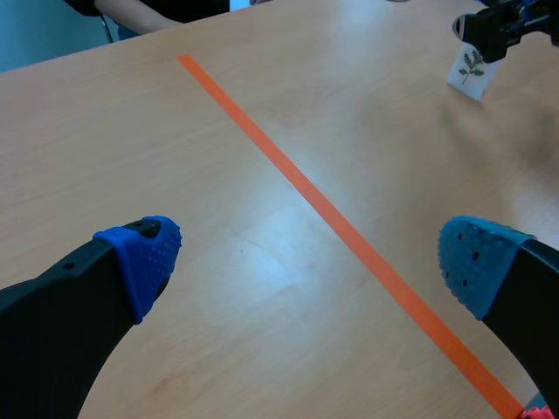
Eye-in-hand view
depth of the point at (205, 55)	20.8 inches
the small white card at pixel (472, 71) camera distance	18.8 inches
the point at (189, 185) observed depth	15.0 inches
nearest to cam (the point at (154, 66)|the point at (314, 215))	the point at (314, 215)
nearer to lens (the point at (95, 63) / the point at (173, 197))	the point at (173, 197)
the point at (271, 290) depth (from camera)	12.3 inches
